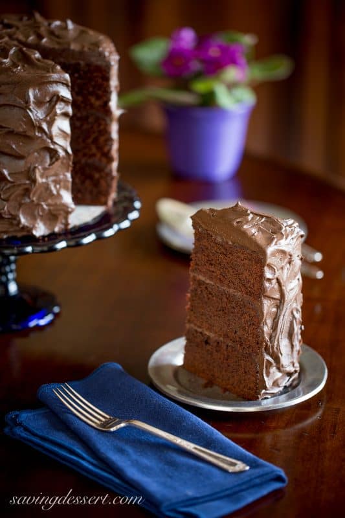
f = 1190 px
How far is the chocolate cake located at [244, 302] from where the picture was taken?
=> 87.2 cm
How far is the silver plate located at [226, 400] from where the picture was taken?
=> 88.7 cm
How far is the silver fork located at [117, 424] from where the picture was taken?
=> 83.2 cm
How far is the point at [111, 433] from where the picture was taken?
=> 82.9 cm
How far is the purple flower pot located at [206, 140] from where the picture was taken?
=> 139.8 cm
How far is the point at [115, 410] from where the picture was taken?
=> 85.8 cm
